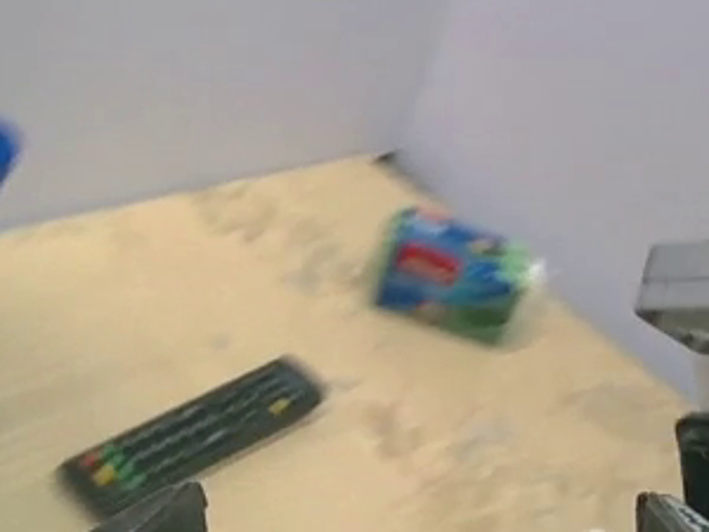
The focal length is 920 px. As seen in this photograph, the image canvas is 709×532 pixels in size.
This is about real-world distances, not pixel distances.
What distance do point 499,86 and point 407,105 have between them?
0.121m

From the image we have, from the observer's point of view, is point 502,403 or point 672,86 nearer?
point 502,403

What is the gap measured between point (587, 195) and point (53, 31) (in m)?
0.494

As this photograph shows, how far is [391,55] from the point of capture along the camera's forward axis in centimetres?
96.9

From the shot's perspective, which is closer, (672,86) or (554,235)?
(672,86)

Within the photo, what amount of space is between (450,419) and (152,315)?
0.240 m

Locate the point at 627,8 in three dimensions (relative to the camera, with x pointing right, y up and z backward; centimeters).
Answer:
(24.8, 23.3, -83.4)

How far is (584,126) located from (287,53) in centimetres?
28.8

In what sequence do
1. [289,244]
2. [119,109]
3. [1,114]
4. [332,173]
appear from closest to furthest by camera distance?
[1,114]
[119,109]
[289,244]
[332,173]

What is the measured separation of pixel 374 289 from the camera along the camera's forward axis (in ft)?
2.622

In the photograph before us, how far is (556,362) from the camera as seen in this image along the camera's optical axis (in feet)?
2.661

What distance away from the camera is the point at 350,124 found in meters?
0.988

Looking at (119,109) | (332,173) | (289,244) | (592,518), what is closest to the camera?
(592,518)

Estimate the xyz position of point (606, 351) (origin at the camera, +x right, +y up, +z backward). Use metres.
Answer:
(0.239, -0.080, -0.852)

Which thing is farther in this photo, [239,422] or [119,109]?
[119,109]

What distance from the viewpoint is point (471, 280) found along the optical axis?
0.766 metres

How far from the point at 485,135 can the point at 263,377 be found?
43.7 centimetres

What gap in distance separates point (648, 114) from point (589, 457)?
32.8 cm

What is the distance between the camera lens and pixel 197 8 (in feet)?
2.534

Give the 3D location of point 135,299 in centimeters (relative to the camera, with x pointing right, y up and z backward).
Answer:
(-16.5, -2.7, -72.9)

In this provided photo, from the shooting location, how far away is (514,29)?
0.927 m

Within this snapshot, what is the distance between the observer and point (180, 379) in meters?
0.670

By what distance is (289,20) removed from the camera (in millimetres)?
846
